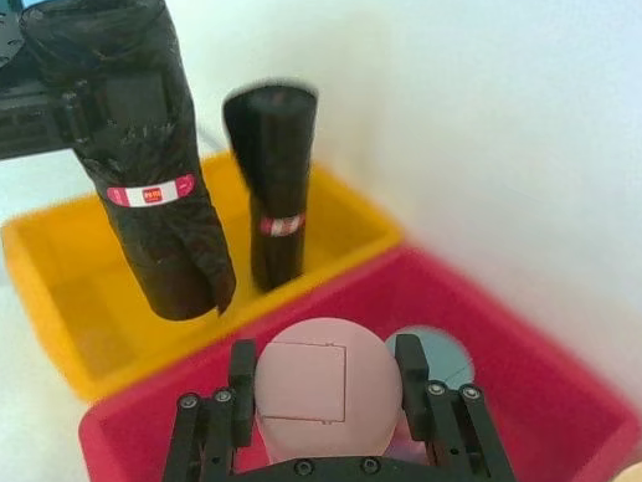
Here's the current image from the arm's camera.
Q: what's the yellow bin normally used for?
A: holding or sorting things
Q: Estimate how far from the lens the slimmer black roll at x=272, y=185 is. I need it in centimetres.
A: about 31.9 centimeters
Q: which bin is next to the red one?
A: the yellow bin is right next to the red one.
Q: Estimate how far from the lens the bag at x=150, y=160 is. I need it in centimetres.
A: about 19.2 centimeters
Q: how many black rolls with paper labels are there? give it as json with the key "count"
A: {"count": 2}
